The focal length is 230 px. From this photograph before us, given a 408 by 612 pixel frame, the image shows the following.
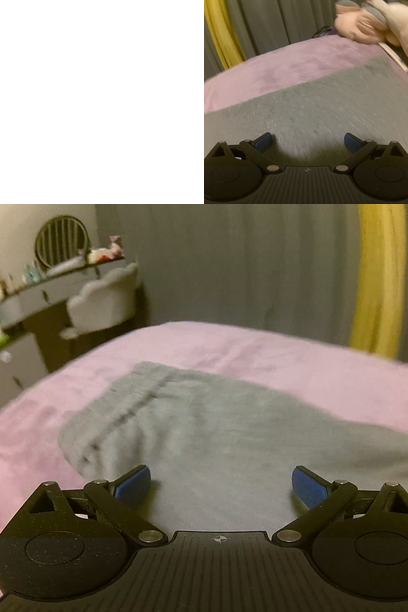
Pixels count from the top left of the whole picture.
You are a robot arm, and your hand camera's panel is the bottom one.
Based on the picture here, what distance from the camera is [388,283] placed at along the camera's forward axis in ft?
2.041

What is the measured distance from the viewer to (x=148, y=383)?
8.49 inches

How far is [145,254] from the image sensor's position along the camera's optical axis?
121.0cm

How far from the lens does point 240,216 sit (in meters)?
0.809

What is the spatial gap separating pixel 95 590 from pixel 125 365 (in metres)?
0.383

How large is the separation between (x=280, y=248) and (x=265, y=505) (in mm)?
1055

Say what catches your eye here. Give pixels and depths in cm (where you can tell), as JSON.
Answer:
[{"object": "pink bedspread", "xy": [313, 361], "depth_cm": 33.6}, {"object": "grey pants", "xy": [219, 424]}]

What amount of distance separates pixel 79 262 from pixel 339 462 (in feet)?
5.268

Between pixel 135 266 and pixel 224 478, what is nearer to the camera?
pixel 224 478

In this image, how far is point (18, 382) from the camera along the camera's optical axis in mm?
1009

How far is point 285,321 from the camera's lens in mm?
1007

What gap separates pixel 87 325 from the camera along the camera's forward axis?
1.118 m

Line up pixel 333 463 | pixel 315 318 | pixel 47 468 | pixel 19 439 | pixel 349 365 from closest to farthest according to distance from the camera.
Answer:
pixel 333 463, pixel 47 468, pixel 19 439, pixel 349 365, pixel 315 318

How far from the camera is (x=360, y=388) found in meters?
0.267

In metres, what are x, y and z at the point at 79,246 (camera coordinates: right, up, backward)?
(-0.966, 1.214, -1.271)

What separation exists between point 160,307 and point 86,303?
1.637 feet

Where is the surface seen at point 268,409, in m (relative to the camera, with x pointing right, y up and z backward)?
(0.063, -0.002, -0.222)

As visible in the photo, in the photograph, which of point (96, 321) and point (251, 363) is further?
point (96, 321)
